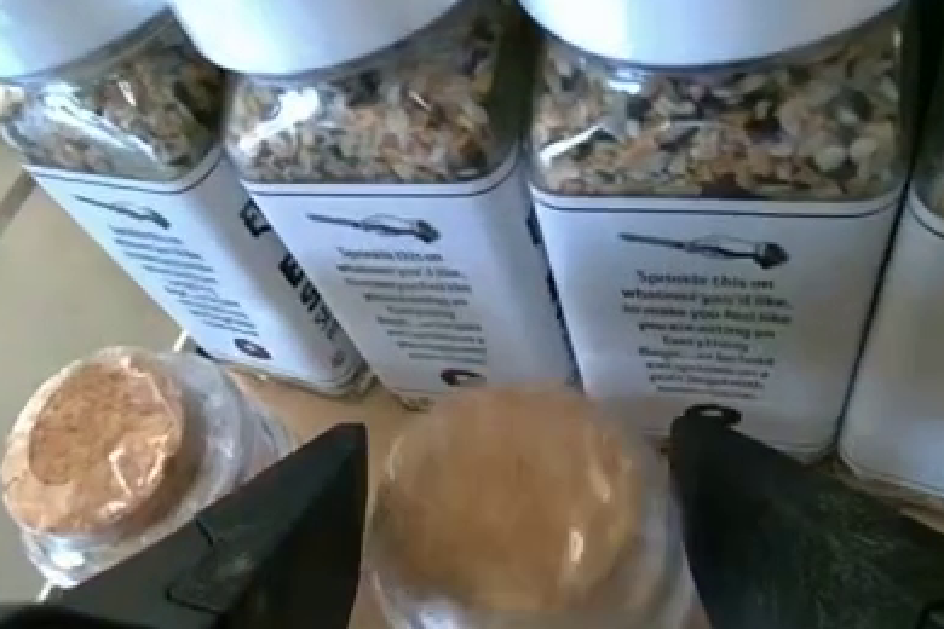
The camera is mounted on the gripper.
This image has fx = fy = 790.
Input: To nudge the cork-topped jar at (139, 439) with the gripper, which way should the gripper head, left or right, from the camera's view?
Output: left
Input: I want a half-size crop that excludes the cork-coloured lid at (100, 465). Which half do I discard, right or left?
Output: left
